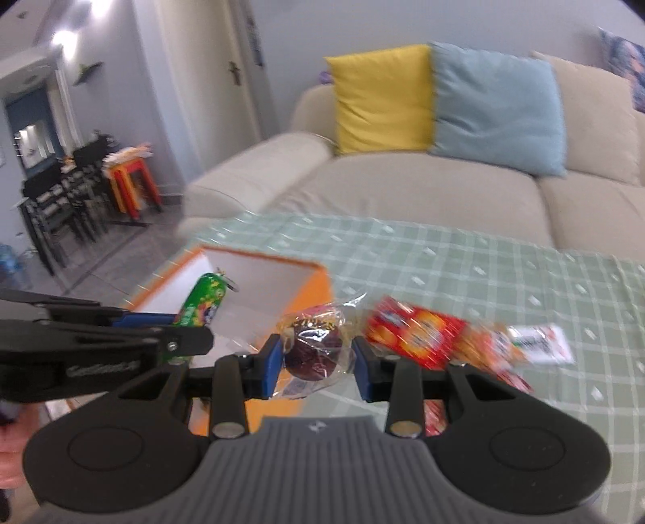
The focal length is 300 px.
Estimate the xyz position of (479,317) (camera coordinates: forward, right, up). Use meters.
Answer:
(0.371, 0.221, -0.062)

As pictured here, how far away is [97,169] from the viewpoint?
224.0cm

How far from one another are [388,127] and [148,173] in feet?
6.832

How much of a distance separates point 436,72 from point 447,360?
0.898 meters

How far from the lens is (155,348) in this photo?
0.124 meters

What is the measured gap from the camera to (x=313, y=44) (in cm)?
114.4

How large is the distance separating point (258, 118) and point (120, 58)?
1.537 m

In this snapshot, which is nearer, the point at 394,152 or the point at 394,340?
the point at 394,340

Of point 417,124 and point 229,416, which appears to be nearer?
point 229,416

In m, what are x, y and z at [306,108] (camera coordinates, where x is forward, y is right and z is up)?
(1.196, -0.052, 0.723)

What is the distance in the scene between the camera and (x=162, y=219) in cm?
214.5

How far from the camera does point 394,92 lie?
879 mm

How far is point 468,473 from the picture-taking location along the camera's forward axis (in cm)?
4.1

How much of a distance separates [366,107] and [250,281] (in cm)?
84.3

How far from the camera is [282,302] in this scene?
415mm

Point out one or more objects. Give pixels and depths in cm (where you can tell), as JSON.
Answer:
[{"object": "sofa", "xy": [423, 194], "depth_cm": 67.2}, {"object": "ceiling lamp", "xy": [64, 38]}]

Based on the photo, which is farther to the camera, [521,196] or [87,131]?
[87,131]

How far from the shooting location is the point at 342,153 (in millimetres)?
1076
